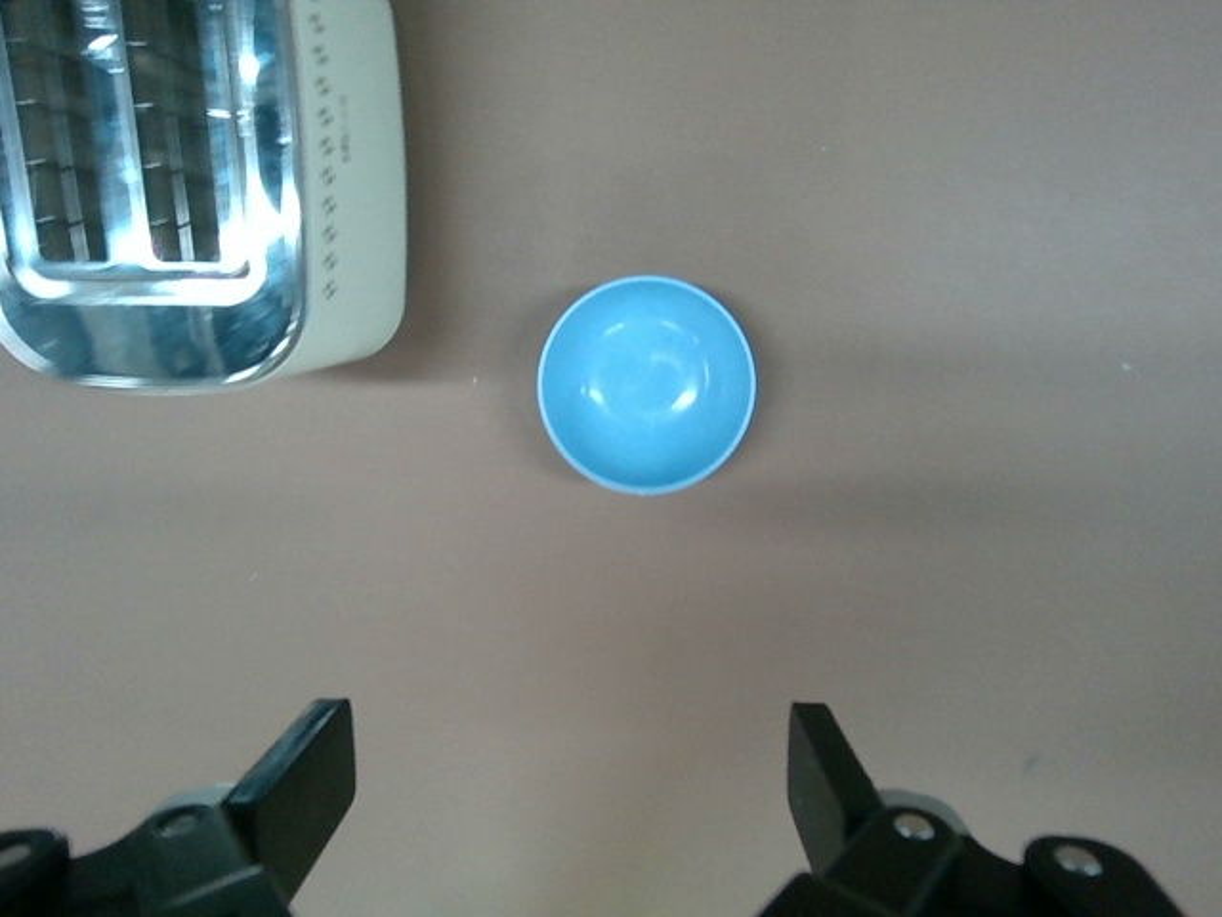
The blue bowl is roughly 0.138 m across.
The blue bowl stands 0.042 m high.
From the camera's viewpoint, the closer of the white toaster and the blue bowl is the white toaster.
